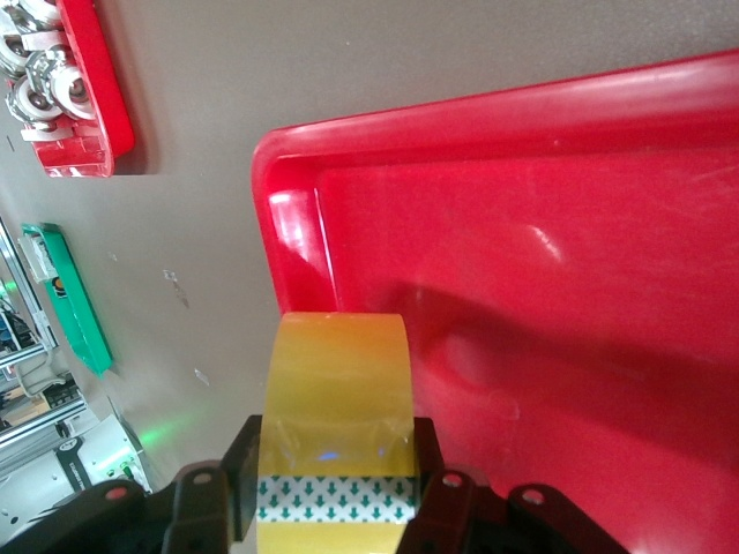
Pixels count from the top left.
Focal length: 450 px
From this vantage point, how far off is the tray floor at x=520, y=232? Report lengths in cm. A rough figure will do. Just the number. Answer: 18
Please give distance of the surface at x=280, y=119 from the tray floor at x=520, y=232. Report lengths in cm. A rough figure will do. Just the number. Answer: 16
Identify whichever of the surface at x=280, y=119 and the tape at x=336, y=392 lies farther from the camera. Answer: surface at x=280, y=119
